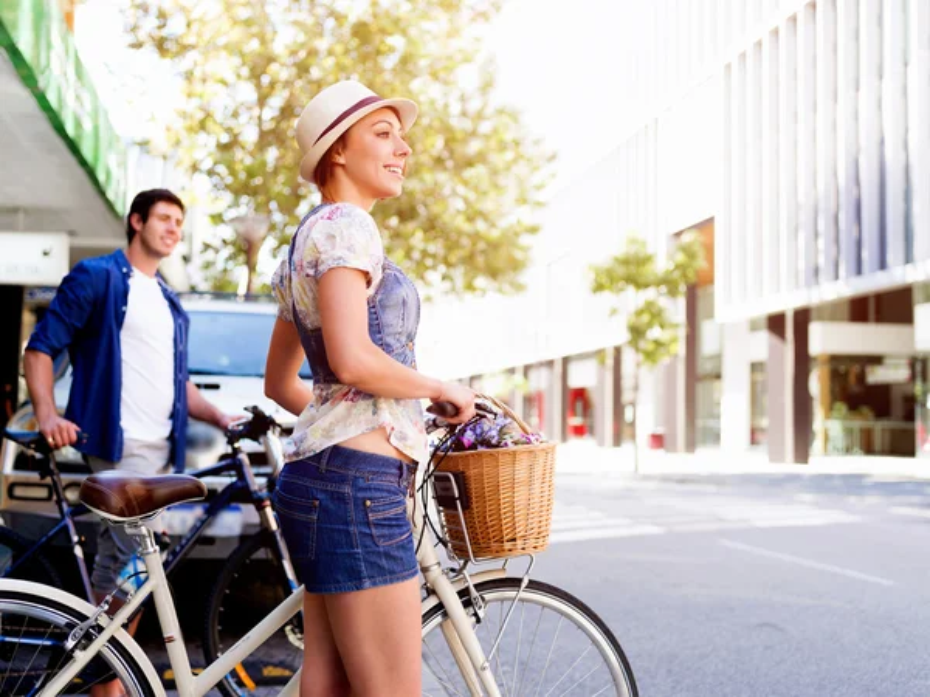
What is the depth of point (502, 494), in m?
2.74
